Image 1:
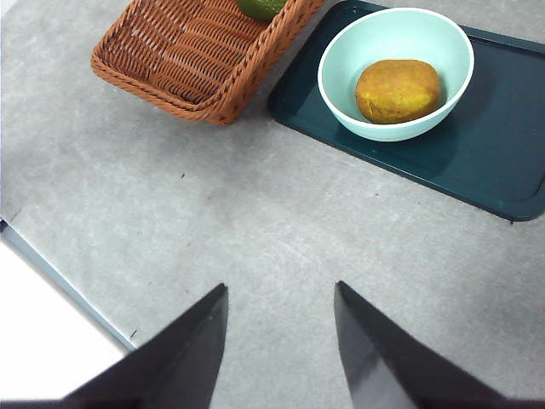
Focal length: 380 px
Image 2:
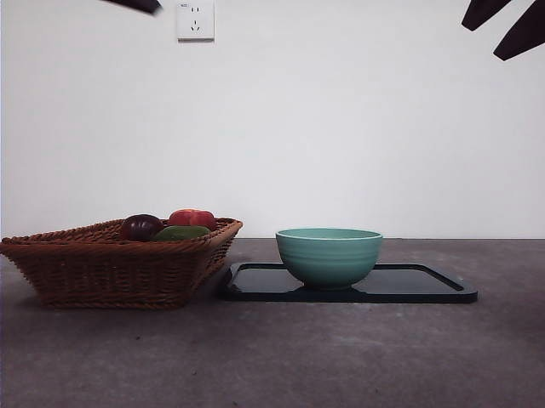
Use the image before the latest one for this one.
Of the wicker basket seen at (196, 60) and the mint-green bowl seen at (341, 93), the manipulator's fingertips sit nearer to the mint-green bowl.
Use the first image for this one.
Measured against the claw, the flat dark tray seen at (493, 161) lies right.
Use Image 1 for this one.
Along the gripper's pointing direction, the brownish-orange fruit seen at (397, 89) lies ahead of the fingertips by 220 millimetres.
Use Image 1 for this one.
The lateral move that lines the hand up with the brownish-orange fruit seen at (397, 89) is 95 millimetres to the right.
